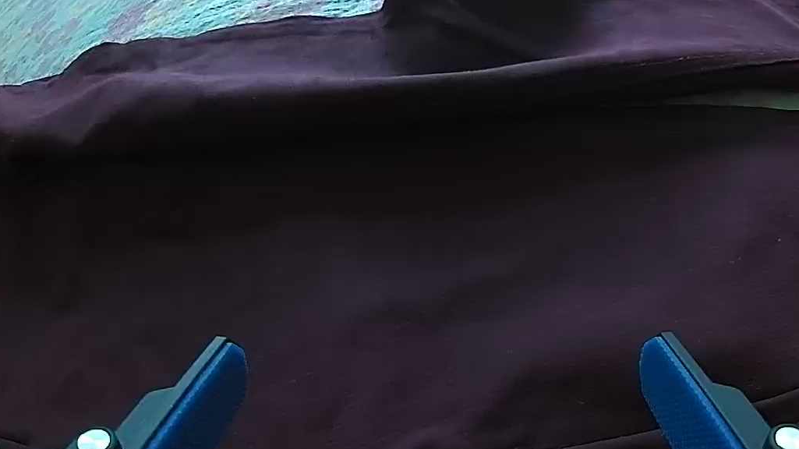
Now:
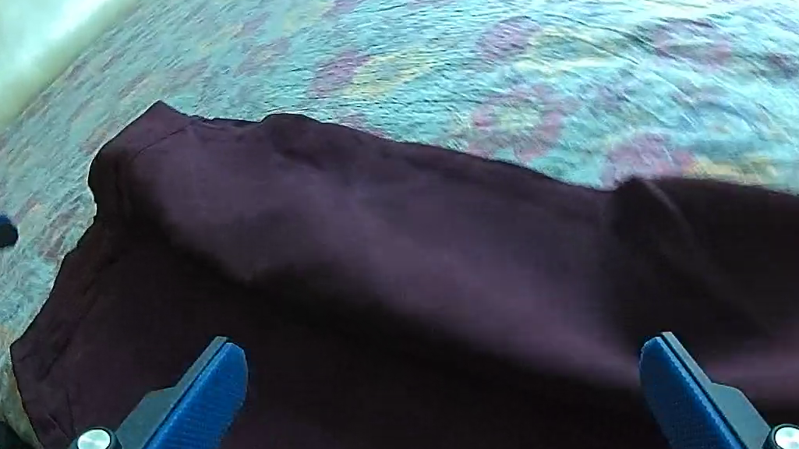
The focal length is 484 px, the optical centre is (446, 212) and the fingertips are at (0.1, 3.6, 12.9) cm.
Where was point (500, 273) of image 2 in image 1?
[301, 76]
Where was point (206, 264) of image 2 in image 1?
[39, 155]
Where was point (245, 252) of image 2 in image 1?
[74, 124]
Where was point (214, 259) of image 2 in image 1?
[46, 138]
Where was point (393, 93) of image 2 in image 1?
[181, 14]
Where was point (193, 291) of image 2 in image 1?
[31, 202]
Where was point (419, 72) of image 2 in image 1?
out of view
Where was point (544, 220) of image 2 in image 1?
[329, 41]
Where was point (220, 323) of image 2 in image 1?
[56, 212]
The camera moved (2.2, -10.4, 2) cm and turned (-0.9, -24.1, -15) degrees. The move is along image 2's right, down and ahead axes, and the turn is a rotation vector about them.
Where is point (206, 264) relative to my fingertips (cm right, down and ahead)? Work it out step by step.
Same point in image 1: (39, 155)
Lens distortion: too large to triangulate
Depth by eye ≈ 24.5 cm
Right of the camera ≈ -13.4 cm
Down from the camera ≈ 2.9 cm
From the fingertips = (right, down, depth) - fingertips = (-13.4, 2.9, 24.5) - (0.1, 3.6, 12.9) = (-13.5, -0.7, 11.6) cm
Would closing now pinch that exact spot? no
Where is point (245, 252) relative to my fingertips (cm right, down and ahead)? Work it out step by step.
Same point in image 1: (74, 124)
Lens distortion: too large to triangulate
Depth by eye ≈ 23.6 cm
Right of the camera ≈ -10.4 cm
Down from the camera ≈ 2.1 cm
From the fingertips = (right, down, depth) - fingertips = (-10.4, 2.1, 23.6) - (0.1, 3.6, 12.9) = (-10.5, -1.5, 10.7) cm
Would closing now pinch that exact spot? no
